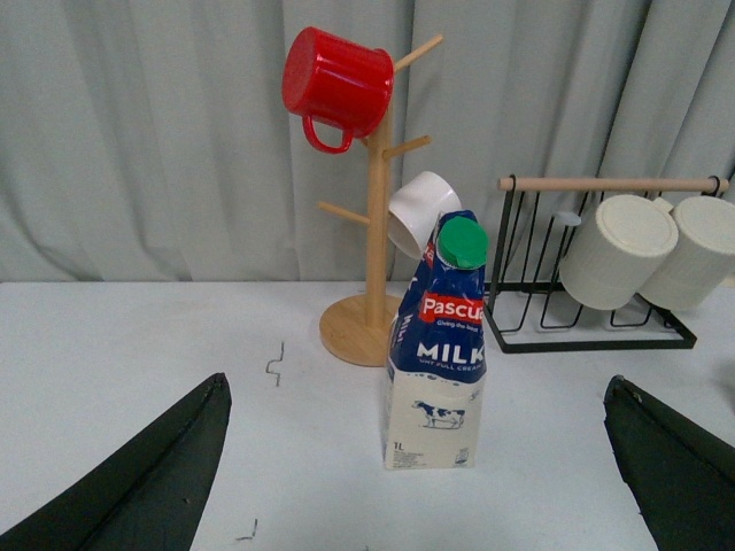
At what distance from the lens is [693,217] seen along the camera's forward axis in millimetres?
437

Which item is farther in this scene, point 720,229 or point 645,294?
point 645,294

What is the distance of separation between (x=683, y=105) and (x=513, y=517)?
46.3 centimetres

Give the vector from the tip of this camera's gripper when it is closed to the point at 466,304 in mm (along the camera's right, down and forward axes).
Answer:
(52, -8, 178)

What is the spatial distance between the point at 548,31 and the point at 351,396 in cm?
41.4

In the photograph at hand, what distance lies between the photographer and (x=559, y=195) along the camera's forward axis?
21.15 inches

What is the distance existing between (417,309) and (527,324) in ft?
0.983

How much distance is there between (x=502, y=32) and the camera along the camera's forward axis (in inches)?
17.41

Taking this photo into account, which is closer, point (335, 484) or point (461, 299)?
point (461, 299)

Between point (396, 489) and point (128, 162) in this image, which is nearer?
point (396, 489)

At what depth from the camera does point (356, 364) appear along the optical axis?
485 mm

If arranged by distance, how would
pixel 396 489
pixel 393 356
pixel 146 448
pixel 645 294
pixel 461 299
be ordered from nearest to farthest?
pixel 146 448 < pixel 461 299 < pixel 393 356 < pixel 396 489 < pixel 645 294

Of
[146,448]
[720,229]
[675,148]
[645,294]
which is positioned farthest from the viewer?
[675,148]

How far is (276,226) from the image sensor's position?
0.564 metres

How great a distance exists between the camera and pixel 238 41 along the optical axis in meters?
0.440

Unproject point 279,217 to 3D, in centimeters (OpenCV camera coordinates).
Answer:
(-10.6, -7.9, 55.6)

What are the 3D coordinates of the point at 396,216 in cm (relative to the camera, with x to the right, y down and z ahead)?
(2.9, -6.5, 45.4)

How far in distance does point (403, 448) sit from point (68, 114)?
1.546ft

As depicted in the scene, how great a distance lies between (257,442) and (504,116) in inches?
16.45

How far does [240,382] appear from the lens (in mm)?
465

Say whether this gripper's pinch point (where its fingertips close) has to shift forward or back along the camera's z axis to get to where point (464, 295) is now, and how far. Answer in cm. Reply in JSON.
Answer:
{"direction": "forward", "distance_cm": 17.7}

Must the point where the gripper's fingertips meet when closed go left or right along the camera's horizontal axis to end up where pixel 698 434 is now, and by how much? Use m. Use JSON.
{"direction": "right", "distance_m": 0.049}

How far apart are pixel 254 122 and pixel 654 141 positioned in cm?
45.2

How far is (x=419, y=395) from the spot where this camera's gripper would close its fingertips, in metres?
0.229

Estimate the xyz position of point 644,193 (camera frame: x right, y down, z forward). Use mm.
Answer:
(307, -99, 503)

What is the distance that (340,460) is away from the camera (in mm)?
386

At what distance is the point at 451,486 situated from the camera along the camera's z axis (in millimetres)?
367
